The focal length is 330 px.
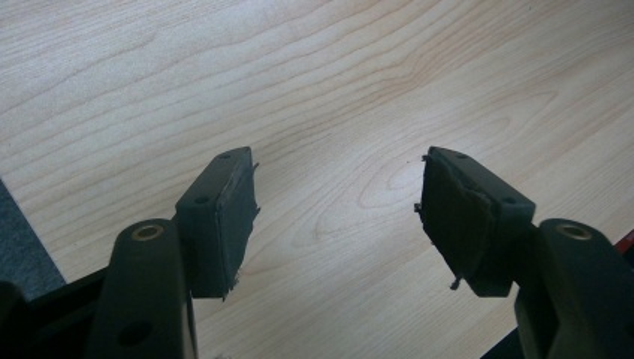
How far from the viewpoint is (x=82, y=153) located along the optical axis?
0.506ft

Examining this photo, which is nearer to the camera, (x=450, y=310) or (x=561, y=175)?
(x=450, y=310)

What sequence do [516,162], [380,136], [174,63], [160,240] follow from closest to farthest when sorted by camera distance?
[160,240]
[174,63]
[380,136]
[516,162]

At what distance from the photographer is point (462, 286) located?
0.21 metres

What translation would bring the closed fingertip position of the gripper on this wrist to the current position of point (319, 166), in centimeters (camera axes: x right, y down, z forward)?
(-0.4, -0.3, 7.8)

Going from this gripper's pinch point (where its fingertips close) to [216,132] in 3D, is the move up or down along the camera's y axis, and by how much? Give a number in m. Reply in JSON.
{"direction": "up", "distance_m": 0.020}

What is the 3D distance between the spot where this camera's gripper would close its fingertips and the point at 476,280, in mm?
53

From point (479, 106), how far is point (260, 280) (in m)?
0.18

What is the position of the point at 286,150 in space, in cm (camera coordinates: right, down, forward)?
(-1.7, -1.6, 18.1)

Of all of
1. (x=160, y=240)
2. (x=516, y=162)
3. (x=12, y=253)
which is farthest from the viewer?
(x=12, y=253)

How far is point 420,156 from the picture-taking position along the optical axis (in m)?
0.20

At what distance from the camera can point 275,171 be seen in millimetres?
179

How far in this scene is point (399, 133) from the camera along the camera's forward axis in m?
0.20

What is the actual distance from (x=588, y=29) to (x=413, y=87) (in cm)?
16.2

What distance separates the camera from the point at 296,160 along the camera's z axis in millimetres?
182

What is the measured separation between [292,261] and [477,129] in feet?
0.49

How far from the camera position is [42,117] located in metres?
0.15

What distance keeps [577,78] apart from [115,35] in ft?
1.00

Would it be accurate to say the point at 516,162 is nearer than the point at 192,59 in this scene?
No

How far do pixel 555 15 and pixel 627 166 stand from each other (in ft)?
0.43

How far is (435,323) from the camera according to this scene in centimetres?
20.4

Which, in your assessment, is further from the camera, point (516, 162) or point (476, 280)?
point (516, 162)

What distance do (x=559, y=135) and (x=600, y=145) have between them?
4.1cm

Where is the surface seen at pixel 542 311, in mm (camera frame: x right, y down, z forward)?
(46, 27, 65)

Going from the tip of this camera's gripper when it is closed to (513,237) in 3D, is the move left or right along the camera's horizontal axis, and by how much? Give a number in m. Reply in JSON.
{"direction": "right", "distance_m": 0.042}

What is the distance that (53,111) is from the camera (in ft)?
0.50

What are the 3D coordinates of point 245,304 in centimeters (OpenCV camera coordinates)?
(-3.8, 6.7, 17.3)
